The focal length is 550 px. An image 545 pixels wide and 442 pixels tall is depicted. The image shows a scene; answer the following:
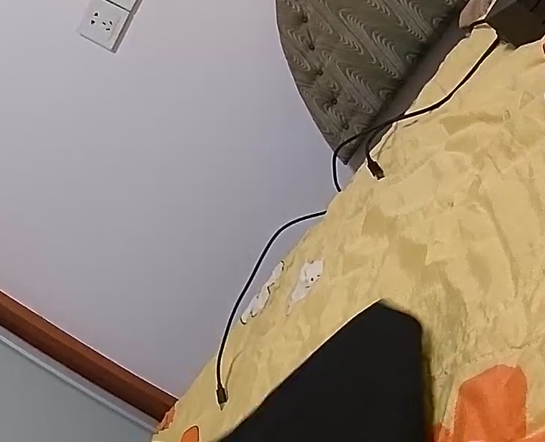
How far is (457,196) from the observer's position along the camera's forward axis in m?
0.317

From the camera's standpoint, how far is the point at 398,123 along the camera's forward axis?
589 millimetres

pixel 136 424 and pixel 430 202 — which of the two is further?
pixel 136 424

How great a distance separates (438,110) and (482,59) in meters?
0.062

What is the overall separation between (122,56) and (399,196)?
32.50 inches

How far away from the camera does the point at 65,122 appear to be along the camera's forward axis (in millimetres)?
1139

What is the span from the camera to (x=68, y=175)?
1183 mm

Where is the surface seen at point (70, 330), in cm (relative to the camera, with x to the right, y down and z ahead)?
(-51.4, 26.2, 134.4)

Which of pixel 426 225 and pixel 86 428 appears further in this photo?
pixel 86 428

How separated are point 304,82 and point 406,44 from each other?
192mm

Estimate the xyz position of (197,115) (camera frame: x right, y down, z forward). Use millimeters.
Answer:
(-147, -209, 1088)

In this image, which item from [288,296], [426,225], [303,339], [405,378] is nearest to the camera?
[405,378]

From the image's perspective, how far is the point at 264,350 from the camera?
549 mm

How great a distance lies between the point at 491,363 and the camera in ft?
0.618

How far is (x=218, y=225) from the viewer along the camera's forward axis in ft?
3.836

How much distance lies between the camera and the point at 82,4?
40.85 inches

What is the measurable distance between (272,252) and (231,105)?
31.8cm
